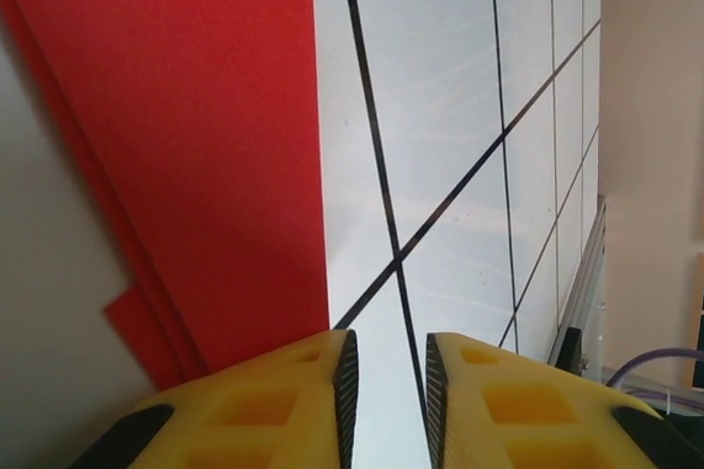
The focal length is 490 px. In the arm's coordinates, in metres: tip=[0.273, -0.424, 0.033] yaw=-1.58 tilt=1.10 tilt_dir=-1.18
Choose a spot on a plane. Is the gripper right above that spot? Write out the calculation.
Plane: at (178, 100)
Going straight down, the gripper lands at: (311, 332)
Error right in the image ≈ -0.028 m
Error up in the image ≈ 0.047 m
Image right, in the arm's axes = (cos(yaw), sin(yaw)) = (cos(-1.58), sin(-1.58)) = (-0.009, -1.000)
Image up, in the arm's axes = (-sin(yaw), cos(yaw)) = (1.000, -0.009)
Move = error right × image right + error up × image up = -0.028 × (-0.009, -1.000) + 0.047 × (1.000, -0.009) = (0.047, 0.028) m
Goal = tip + move = (0.273, -0.424) + (0.047, 0.028) = (0.320, -0.396) m
Length of the move = √(0.047² + 0.028²) = 0.055 m
Lined up (within 0.02 m)? 0.055 ≥ 0.02, so no
